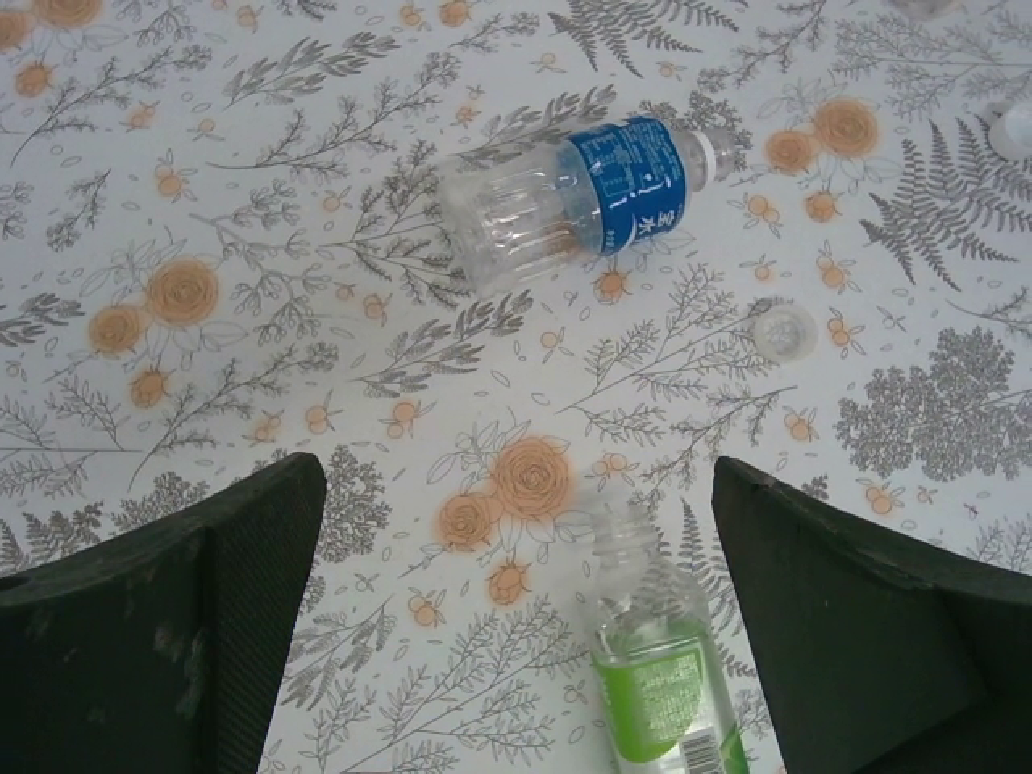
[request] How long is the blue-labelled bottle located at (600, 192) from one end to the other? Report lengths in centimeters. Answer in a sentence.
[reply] The estimate for the length of the blue-labelled bottle located at (600, 192) is 17.8 centimeters.
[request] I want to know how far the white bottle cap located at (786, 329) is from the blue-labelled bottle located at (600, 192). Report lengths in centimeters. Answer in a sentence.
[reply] The white bottle cap located at (786, 329) and the blue-labelled bottle located at (600, 192) are 14.2 centimeters apart.
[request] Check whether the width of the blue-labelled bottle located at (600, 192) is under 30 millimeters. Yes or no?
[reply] no
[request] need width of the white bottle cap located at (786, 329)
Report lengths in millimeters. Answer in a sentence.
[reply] The estimated width of the white bottle cap located at (786, 329) is 39 millimeters.
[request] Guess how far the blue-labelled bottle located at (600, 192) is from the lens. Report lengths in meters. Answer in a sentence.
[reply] The estimated depth of the blue-labelled bottle located at (600, 192) from the camera is 0.311 meters.
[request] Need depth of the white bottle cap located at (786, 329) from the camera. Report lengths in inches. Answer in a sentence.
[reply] The white bottle cap located at (786, 329) lies at roughly 14.3 inches from the camera.
